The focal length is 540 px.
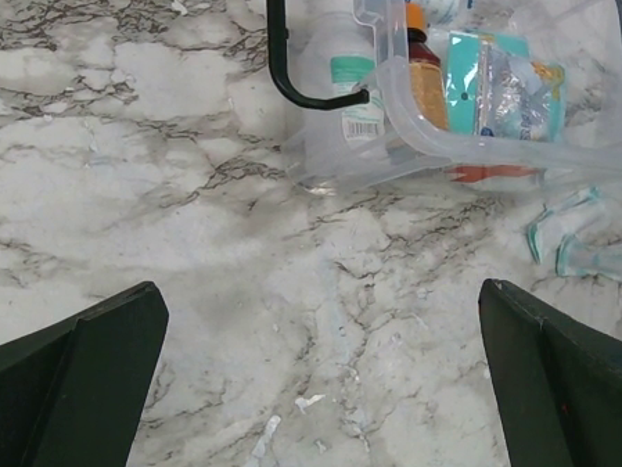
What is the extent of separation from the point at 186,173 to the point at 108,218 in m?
0.044

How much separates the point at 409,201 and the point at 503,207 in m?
0.081

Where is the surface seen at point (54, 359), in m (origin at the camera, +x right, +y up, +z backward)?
(-0.044, -0.022, -0.097)

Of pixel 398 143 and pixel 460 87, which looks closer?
pixel 398 143

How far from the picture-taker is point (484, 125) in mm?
331

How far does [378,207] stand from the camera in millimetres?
332

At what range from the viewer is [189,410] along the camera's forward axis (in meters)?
0.270

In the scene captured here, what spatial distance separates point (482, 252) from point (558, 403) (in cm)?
27.8

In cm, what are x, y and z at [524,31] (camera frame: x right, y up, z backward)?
(16.6, 15.8, -40.8)

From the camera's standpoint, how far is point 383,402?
0.317m

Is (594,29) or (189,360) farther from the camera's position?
(594,29)

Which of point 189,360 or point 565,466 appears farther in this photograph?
point 189,360

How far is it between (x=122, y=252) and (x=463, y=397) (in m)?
0.223

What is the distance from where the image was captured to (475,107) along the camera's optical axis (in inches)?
12.96

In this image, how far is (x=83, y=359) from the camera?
0.350ft

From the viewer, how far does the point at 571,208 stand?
0.401 m

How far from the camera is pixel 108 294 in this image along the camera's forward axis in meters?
0.261

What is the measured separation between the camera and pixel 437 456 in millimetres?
328

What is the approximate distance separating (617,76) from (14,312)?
480 millimetres

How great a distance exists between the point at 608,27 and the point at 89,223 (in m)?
0.453

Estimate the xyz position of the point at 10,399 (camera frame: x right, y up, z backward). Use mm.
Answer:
(-45, -25, -84)

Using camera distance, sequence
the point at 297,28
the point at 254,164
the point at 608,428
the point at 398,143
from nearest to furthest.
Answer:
the point at 608,428 → the point at 398,143 → the point at 254,164 → the point at 297,28

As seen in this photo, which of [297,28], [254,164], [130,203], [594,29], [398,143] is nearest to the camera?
[398,143]
